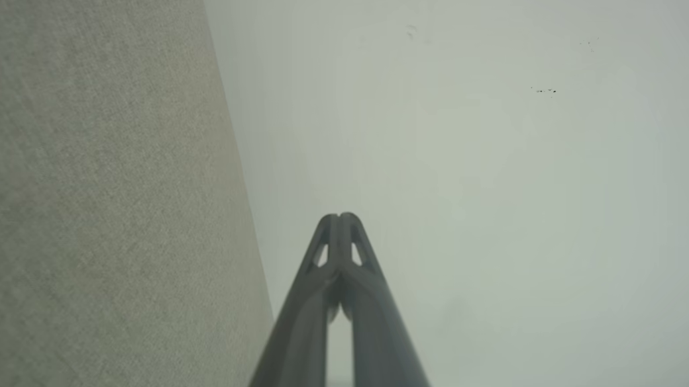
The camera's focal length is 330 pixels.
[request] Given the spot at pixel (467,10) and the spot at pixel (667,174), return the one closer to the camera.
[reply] the spot at pixel (467,10)
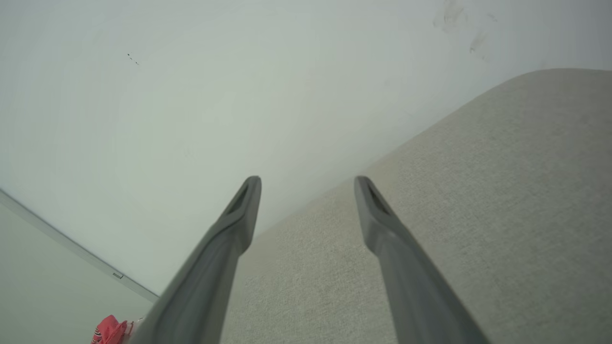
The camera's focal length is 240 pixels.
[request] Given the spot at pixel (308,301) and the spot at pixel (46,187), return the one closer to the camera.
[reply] the spot at pixel (308,301)
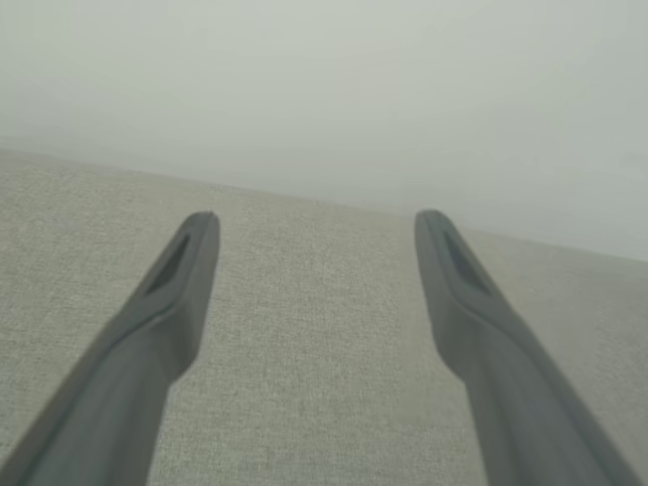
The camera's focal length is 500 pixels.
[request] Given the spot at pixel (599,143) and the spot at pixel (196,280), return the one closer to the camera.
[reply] the spot at pixel (196,280)
